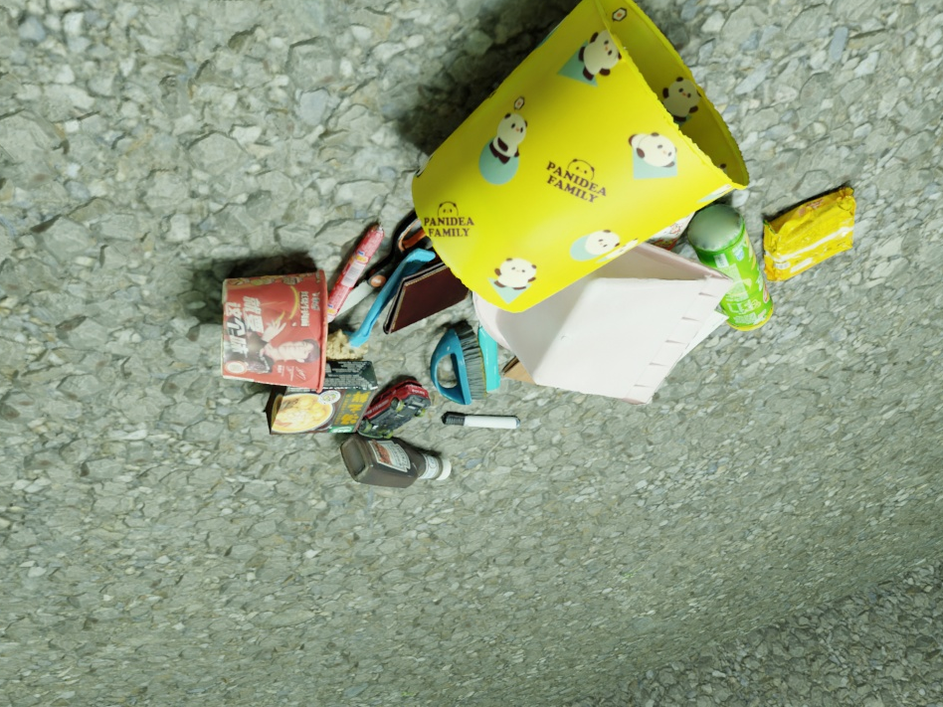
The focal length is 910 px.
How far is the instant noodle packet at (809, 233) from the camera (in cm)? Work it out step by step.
Edges: (763, 254), (855, 211)
Actual span parallel to the image plane ≈ 13.6 cm
Apparent span = √((855 − 763)² + (254 − 211)²) = 102 px
Depth = focal length × actual span ÷ apparent span = 910 × 13.6 ÷ 102 = 121.3 cm
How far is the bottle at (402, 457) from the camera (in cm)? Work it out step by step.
Edges: (341, 457), (451, 467)
Actual span parallel to the image plane ≈ 16.1 cm
Apparent span = √((451 − 341)² + (467 − 457)²) = 110 px
Depth = focal length × actual span ÷ apparent span = 910 × 16.1 ÷ 110 = 133.2 cm
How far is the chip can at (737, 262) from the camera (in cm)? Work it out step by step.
Edges: (704, 207), (762, 325)
Actual span parallel to the image plane ≈ 17.3 cm
Apparent span = √((762 − 704)² + (325 − 207)²) = 131 px
Depth = focal length × actual span ÷ apparent span = 910 × 17.3 ÷ 131 = 120.2 cm
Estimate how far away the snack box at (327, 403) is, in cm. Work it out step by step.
Edges: (270, 398), (374, 395)
Actual span parallel to the image plane ≈ 12.7 cm
Apparent span = √((374 − 270)² + (398 − 395)²) = 104 px
Depth = focal length × actual span ÷ apparent span = 910 × 12.7 ÷ 104 = 111.1 cm
